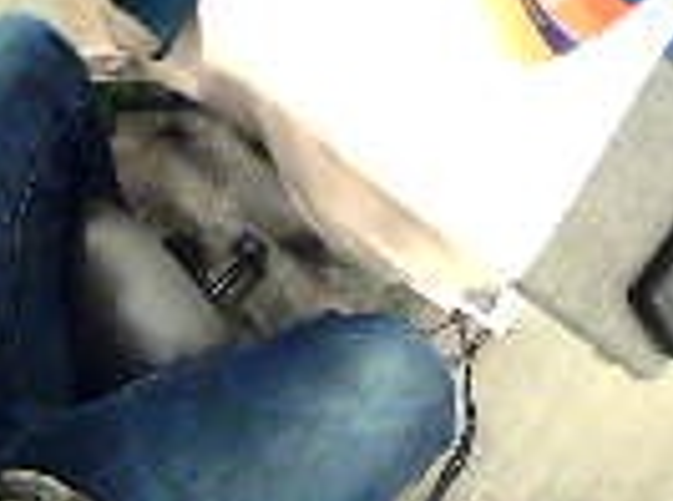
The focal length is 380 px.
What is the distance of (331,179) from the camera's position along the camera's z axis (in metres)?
0.253

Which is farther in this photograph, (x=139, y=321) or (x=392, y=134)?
(x=139, y=321)

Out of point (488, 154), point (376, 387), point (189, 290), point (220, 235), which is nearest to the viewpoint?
point (488, 154)

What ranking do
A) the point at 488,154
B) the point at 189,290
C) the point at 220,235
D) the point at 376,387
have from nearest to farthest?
the point at 488,154
the point at 376,387
the point at 189,290
the point at 220,235

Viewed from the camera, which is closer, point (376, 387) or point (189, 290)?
point (376, 387)

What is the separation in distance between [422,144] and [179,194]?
680mm

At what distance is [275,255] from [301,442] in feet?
1.803

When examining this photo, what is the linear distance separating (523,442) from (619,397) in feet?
1.014

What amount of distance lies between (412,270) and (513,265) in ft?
0.372

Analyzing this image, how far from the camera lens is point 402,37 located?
0.206 meters

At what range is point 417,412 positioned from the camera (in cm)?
29.0

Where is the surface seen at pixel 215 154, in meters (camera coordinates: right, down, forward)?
(-0.254, -0.192, 0.783)

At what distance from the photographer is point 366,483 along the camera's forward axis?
0.257m

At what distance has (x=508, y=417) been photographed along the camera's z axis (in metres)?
0.798

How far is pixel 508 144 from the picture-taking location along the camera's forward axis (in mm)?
205

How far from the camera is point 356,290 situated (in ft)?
2.531

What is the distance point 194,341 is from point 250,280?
351mm

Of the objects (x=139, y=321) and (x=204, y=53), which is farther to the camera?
(x=139, y=321)

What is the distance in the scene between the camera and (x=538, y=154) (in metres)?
0.205

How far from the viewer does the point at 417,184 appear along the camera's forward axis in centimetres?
20.6

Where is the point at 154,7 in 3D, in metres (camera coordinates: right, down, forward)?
(-0.145, -0.172, 0.247)

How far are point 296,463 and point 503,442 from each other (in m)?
0.768

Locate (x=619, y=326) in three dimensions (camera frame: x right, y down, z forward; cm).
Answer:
(19.2, 5.6, 21.2)
